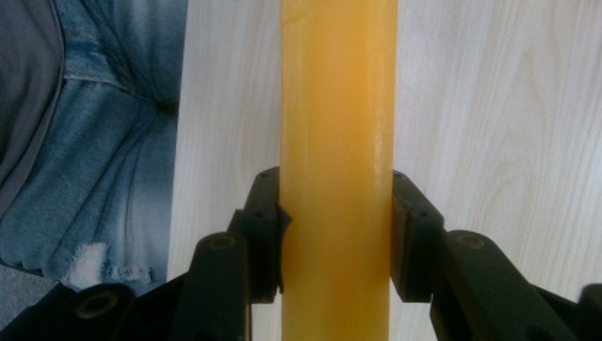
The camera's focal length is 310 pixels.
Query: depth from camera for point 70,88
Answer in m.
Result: Close to 0.244 m.
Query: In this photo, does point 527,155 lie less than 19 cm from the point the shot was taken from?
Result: No.
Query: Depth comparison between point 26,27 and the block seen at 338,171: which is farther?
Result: My answer is point 26,27.
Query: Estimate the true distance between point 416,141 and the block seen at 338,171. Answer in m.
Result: It comes to 0.180 m.
